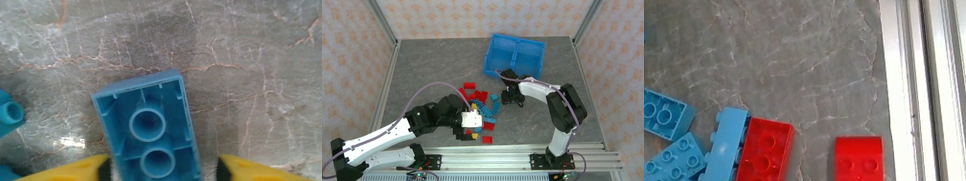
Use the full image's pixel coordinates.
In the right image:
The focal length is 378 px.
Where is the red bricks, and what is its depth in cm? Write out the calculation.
Pixel: (761, 163)
Endpoints: (739, 158), (786, 170)
Apparent span = √((786 − 739)² + (170 − 158)²) = 49 px
Physical span ≈ 3.5 cm
Distance from the camera = focal length × physical span ÷ apparent span = 378 × 3.5 ÷ 49 = 27.0 cm
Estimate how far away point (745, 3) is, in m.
0.338
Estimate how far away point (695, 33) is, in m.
0.344
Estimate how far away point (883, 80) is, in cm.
28.5
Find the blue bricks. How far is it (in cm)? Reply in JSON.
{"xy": [651, 110], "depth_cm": 31.8}
